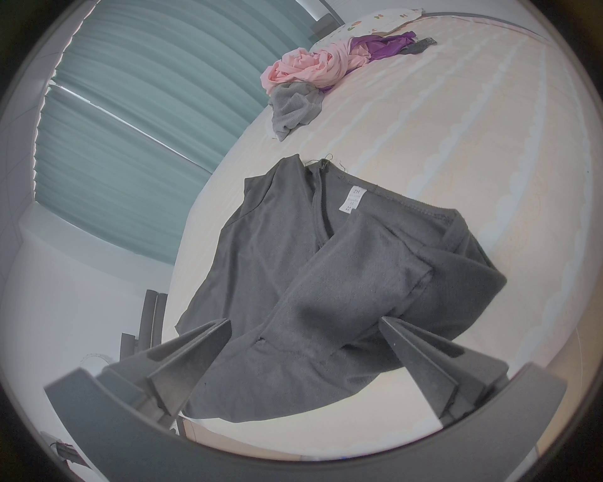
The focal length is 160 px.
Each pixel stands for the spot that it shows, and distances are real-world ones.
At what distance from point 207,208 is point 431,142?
31.75 inches

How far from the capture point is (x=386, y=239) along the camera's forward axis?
0.12m

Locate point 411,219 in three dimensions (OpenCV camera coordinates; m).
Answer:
(0.093, -0.019, 0.120)

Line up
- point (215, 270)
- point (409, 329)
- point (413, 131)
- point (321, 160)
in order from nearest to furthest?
point (409, 329), point (413, 131), point (321, 160), point (215, 270)

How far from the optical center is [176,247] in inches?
74.79

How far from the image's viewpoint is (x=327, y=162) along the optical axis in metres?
0.21

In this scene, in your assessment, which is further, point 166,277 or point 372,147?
point 166,277

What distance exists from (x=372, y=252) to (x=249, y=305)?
0.567 feet

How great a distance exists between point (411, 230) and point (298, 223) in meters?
0.13

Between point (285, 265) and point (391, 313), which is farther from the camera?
point (285, 265)

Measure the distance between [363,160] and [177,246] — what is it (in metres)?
2.47

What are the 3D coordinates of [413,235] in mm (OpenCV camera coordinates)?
(90, -5, 114)

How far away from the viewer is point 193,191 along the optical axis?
147.4 cm

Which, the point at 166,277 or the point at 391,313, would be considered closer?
the point at 391,313

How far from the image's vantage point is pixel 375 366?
9.4 cm

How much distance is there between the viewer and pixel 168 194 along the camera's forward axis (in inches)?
54.85

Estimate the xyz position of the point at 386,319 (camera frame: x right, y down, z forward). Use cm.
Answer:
(5.1, 4.6, 8.5)

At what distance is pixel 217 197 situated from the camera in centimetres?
61.4

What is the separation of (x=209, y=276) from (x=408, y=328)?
36.8cm

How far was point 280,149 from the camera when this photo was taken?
35.6 centimetres

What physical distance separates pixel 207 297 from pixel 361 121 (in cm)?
43.9

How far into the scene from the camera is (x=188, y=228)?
932 mm

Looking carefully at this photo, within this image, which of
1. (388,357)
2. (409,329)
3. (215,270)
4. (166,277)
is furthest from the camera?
(166,277)
